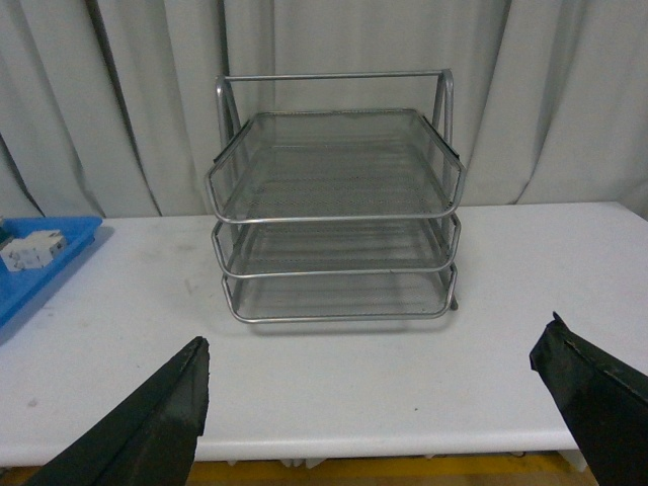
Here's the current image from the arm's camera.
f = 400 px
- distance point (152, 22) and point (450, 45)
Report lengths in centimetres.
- 43.7 centimetres
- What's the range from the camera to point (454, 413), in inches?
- 15.2 inches
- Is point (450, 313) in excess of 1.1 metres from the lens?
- No
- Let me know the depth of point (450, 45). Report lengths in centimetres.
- 59.6 centimetres
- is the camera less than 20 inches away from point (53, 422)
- Yes
